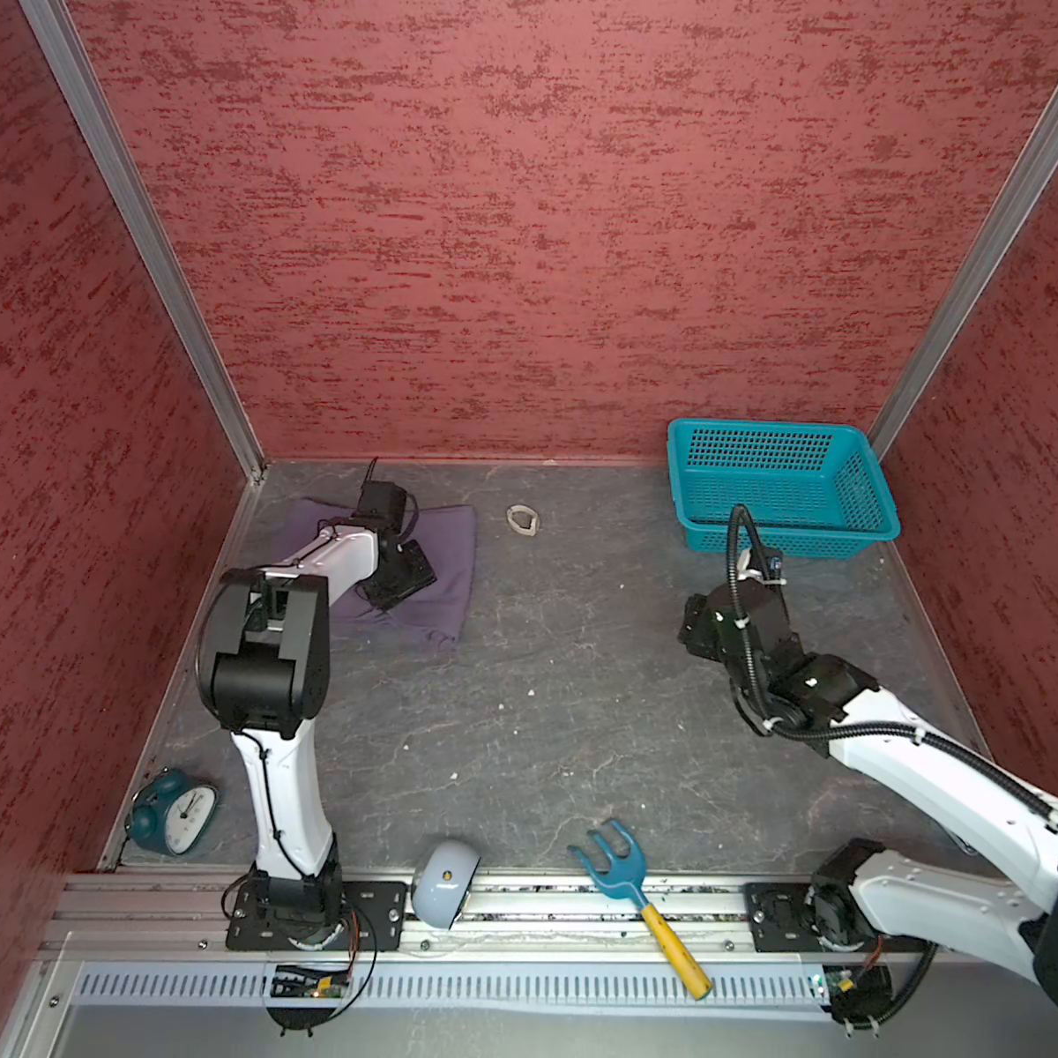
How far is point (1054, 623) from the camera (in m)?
0.823
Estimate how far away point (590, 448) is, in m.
1.250
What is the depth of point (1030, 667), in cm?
86.6
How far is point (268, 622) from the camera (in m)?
0.594
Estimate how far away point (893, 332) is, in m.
1.054
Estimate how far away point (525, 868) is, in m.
0.796
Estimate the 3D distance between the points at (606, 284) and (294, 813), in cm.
81.2
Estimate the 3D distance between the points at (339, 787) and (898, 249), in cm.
110.8
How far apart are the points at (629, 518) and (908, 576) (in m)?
0.509
